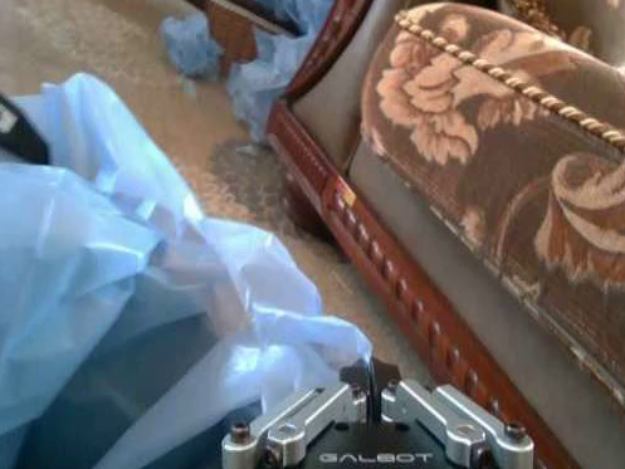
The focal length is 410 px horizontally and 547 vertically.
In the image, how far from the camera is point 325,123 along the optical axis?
0.82 metres

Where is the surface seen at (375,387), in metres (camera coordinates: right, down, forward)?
(0.027, 0.050, 0.175)

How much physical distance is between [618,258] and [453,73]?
259mm

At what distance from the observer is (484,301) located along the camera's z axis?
567 millimetres

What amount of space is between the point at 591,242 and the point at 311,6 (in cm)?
104.3

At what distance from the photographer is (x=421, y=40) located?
22.51 inches

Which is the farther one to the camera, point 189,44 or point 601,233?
point 189,44

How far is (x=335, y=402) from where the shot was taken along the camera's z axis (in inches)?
5.75

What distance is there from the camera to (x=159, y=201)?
0.25 metres

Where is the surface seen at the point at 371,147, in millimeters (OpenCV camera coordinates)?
(94, -103, 643)

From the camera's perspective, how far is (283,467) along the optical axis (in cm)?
12.2

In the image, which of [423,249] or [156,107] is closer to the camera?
[423,249]

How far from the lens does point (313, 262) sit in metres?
0.86

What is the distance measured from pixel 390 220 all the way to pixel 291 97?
345 millimetres

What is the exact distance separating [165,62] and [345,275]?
78.1 cm

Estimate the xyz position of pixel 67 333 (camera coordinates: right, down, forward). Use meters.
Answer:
(-0.127, 0.039, 0.219)

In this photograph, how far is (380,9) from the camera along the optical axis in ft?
2.32

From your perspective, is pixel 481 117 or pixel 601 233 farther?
pixel 481 117

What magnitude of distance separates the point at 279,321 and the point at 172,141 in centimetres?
82.4

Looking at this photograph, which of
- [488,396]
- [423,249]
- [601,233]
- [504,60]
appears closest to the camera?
[601,233]

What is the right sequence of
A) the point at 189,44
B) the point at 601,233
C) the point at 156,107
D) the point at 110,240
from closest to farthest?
the point at 110,240
the point at 601,233
the point at 156,107
the point at 189,44

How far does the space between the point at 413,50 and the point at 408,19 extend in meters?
0.05

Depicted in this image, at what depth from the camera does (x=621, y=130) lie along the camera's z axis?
396 mm
